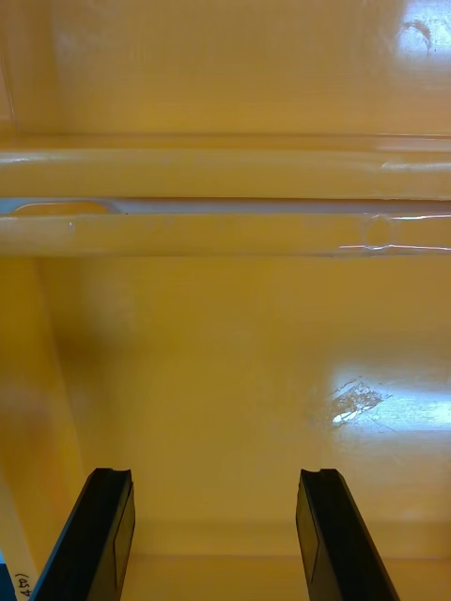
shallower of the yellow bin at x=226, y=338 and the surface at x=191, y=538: yellow bin at x=226, y=338
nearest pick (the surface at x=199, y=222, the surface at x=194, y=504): surface at x=199, y=222
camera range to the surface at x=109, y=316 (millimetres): 212
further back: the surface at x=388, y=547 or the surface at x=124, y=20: surface at x=388, y=547
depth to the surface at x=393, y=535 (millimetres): 284
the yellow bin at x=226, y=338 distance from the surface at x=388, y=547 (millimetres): 228
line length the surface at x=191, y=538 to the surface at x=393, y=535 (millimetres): 157
